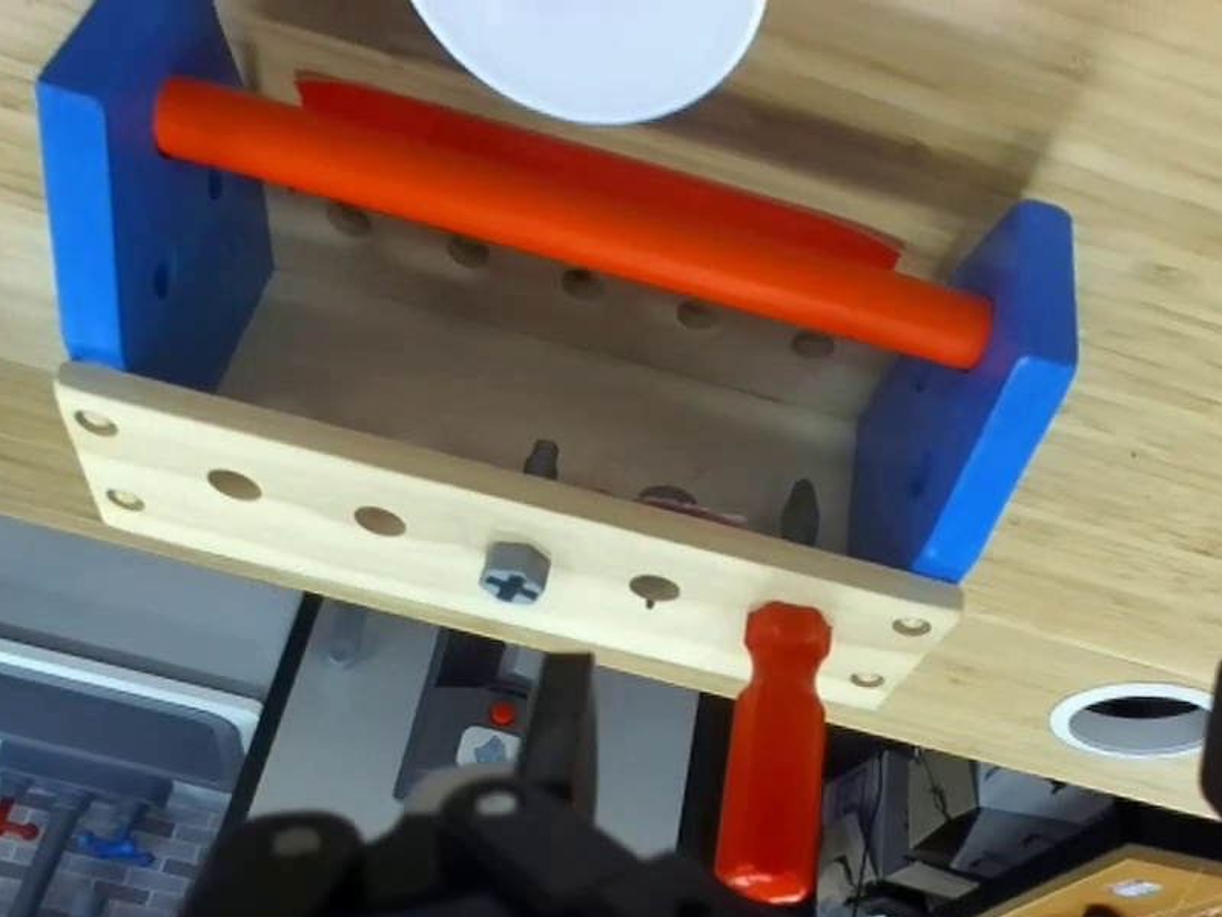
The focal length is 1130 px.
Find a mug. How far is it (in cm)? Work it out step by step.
Position in the image: (601, 48)
Endpoints: (456, 62), (740, 62)
Size in pixels = 740 − 456 = 284 px
Real size ≈ 6.1 cm
Depth = focal length × real size ÷ size in pixels = 1130 × 6.1 ÷ 284 = 24.3 cm
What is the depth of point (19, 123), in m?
0.382
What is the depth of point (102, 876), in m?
0.937
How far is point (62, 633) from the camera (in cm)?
75.3
